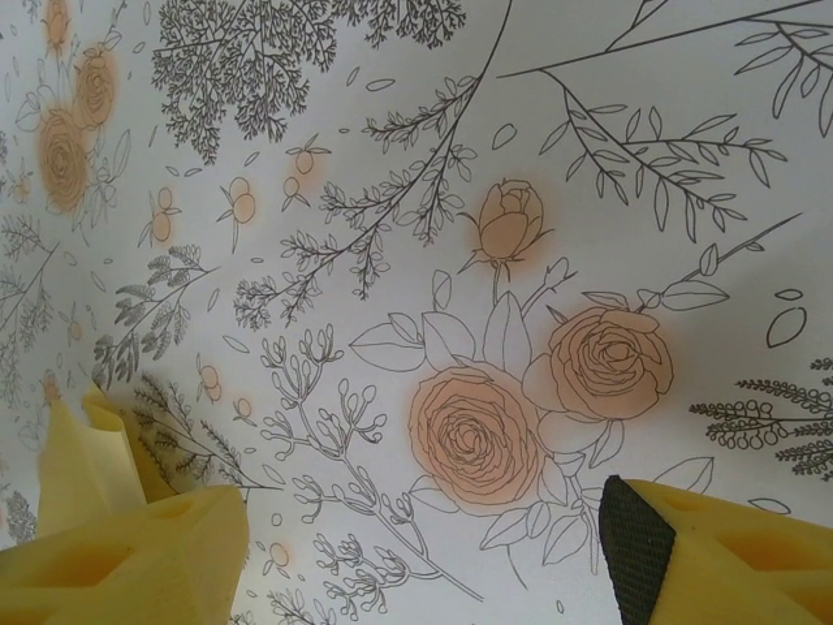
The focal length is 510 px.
Question: Before I do anything, I need to know how wide the orange rose at 605,367 is. I need it in m.
Answer: About 0.027 m

Question: Which is farther out, the orange rose at 605,367 or the paper at 409,270?
Answer: The paper

